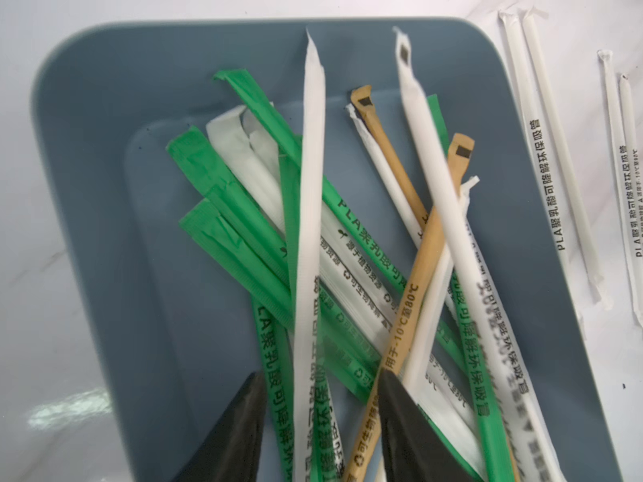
Can you tell how far the spot at pixel (199, 285) is from the camera? Report lengths in m. Digits only. 0.116
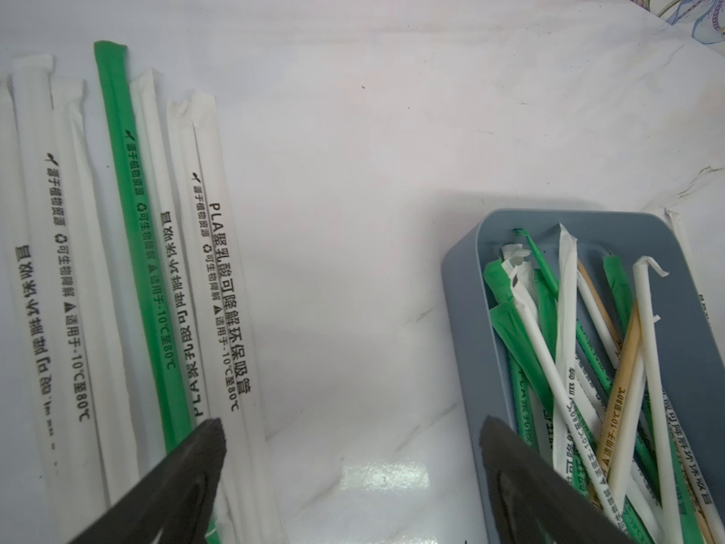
Can you tell how far the spot at pixel (365, 264) is from the camera? Report lengths in m. Digits only. 0.182
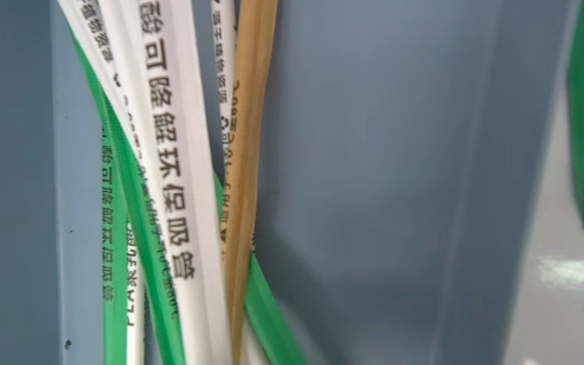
Can you tell how far the spot at pixel (129, 343) is from the camera? Report lengths in m. Digits only. 0.148
